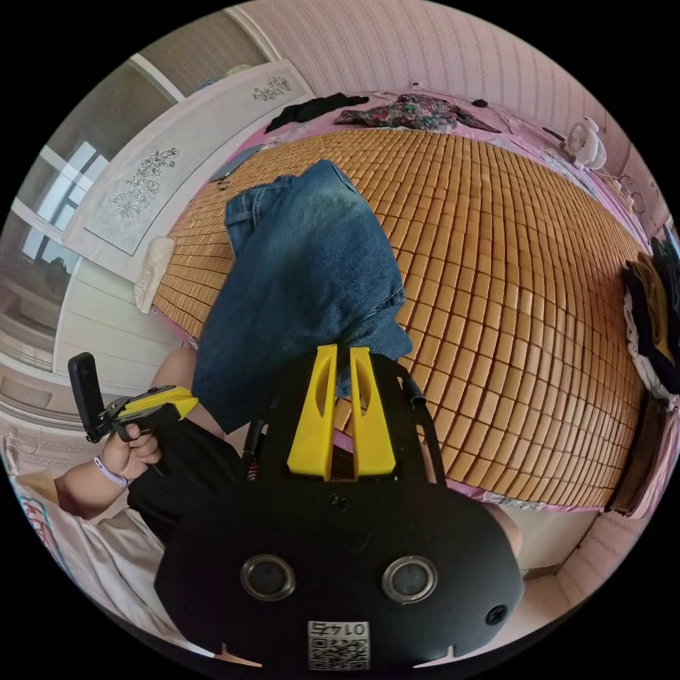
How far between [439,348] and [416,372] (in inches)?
1.70

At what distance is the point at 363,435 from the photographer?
6.7 centimetres

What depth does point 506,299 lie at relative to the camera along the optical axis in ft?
0.711

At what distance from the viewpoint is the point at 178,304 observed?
1.404 ft

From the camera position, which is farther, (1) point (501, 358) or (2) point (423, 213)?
(2) point (423, 213)

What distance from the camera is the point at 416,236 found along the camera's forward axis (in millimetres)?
276

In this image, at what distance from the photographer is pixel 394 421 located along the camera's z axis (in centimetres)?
7.2

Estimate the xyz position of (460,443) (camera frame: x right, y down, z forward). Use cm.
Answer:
(14.3, 11.6, 19.5)

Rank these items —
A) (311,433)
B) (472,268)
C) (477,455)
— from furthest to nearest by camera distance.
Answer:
1. (472,268)
2. (477,455)
3. (311,433)

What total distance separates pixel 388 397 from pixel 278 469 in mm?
51

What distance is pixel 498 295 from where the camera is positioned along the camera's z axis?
22.2 cm

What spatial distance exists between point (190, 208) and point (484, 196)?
1120 mm

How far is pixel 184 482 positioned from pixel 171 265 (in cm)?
69.1

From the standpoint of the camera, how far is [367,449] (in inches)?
2.48

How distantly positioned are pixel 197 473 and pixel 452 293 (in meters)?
0.481

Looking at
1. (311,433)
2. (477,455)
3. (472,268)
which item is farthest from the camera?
(472,268)

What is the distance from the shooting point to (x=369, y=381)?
0.090 meters

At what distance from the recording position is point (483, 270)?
0.234m

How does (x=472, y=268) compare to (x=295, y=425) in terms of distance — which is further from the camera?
(x=472, y=268)

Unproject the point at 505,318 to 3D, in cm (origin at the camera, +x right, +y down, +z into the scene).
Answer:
(22.3, -3.9, 21.3)

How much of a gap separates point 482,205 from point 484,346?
0.280 m

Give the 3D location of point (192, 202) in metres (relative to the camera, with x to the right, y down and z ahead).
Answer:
(-0.738, -0.712, 0.659)

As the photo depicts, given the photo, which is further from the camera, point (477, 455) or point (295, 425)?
point (477, 455)
